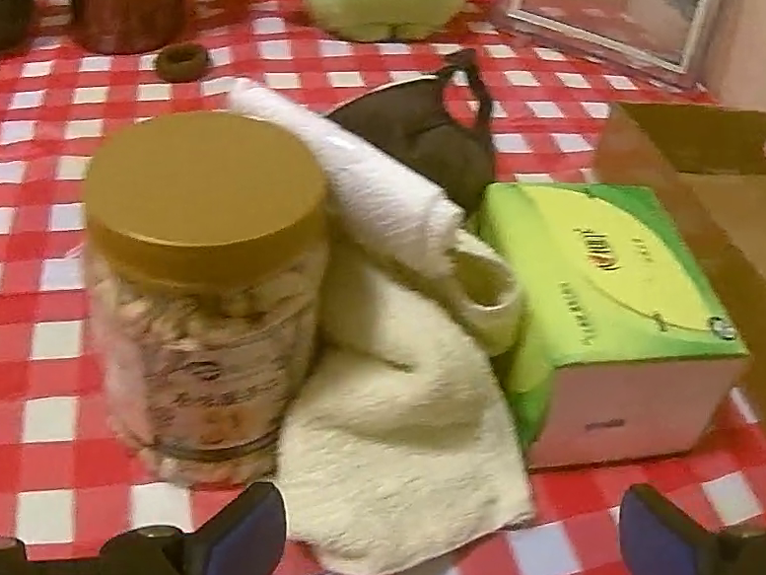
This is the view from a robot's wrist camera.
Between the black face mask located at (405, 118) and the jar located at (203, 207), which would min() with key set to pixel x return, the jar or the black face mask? the jar
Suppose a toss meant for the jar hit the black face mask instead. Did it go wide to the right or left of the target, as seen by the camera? right
